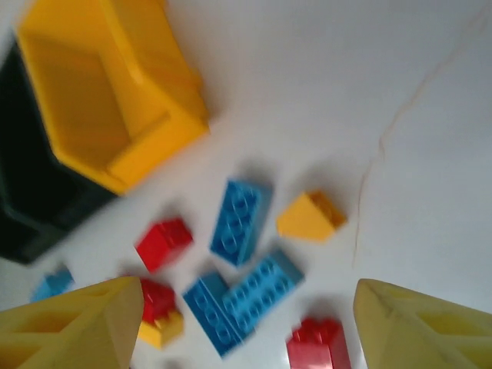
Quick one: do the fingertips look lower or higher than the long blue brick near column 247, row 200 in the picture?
lower
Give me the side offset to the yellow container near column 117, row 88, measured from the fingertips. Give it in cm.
left: 14.1
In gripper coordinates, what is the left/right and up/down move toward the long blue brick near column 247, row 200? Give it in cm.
left: 0.1, down: 3.9
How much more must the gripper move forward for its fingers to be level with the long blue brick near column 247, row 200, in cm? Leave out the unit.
12.7
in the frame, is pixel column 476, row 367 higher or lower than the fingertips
lower
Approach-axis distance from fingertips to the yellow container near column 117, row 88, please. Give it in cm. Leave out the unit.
26.5
